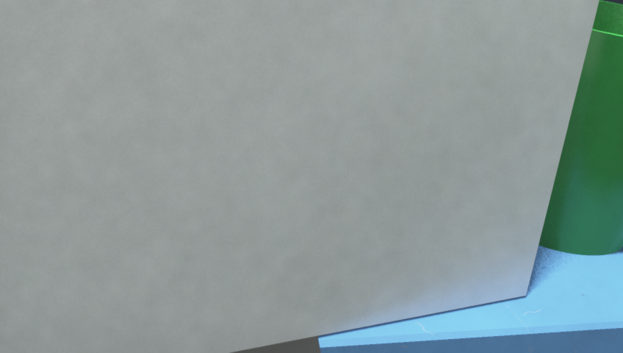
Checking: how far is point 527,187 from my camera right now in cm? 41.8
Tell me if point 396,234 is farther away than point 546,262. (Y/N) N
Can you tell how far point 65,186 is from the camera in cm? 30.5
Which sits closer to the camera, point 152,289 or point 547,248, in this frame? point 152,289
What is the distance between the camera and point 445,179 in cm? 39.1
